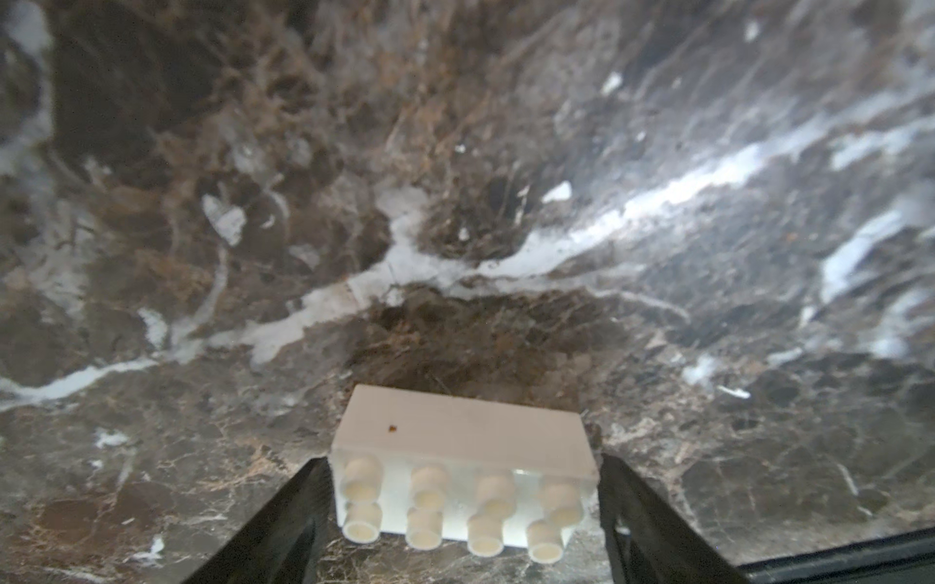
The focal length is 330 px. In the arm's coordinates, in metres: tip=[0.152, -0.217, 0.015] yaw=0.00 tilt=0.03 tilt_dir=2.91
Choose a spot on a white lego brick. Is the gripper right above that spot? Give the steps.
White lego brick: at (456, 435)
Spot straight below the gripper: (464, 477)
Gap right in the image: about -0.002 m
Gap up in the image: about 0.021 m
Image right, in the arm's axes = (cos(yaw), sin(yaw)) = (cos(0.00), sin(0.00)) = (1.000, 0.000)
Image up, in the arm's axes = (-sin(yaw), cos(yaw)) = (0.000, 1.000)
Move = gap right * image right + gap up * image up = -0.002 * (1.000, 0.000) + 0.021 * (0.000, 1.000) = (-0.002, 0.021) m
Goal = tip + move = (0.152, -0.217) + (-0.002, 0.021) = (0.150, -0.196) m
Distance to move = sqrt((-0.002)^2 + 0.021^2) = 0.021 m
Lined up (within 0.02 m)? 0.021 >= 0.02, so no
